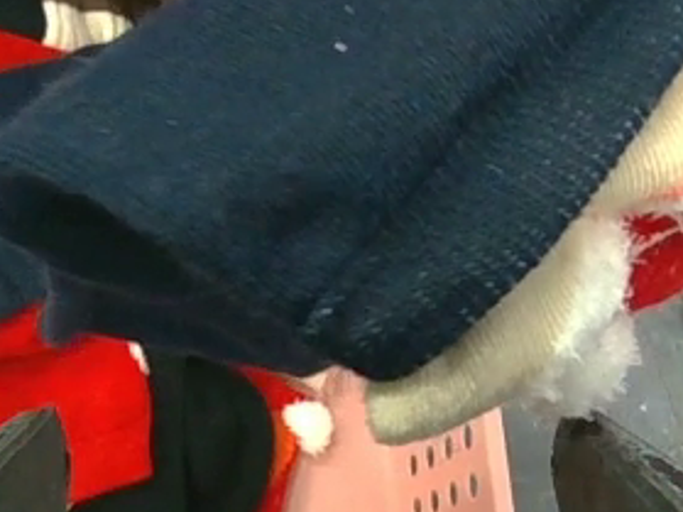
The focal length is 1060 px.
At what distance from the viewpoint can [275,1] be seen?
0.337 ft

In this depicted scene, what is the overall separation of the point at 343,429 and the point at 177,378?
0.219 ft

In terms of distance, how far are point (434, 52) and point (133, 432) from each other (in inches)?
10.44

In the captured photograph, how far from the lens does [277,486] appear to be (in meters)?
0.358

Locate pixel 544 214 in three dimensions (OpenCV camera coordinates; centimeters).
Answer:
(1.7, -0.3, 9.2)

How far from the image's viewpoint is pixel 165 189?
8.8 cm

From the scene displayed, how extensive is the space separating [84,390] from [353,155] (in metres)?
0.267

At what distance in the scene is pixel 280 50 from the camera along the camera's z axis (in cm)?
9.8

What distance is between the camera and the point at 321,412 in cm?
37.1

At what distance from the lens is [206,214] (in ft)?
0.285

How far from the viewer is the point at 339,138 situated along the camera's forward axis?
0.090m

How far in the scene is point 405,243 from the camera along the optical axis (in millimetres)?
90

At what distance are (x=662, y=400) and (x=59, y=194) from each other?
1.202 feet

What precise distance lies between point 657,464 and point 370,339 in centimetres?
4.7

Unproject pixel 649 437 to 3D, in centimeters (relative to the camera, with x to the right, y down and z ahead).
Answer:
(12.1, 7.2, 41.6)

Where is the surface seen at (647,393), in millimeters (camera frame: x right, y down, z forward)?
(122, 55, 423)

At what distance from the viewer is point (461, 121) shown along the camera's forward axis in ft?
0.306

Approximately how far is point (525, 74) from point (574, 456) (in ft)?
0.200
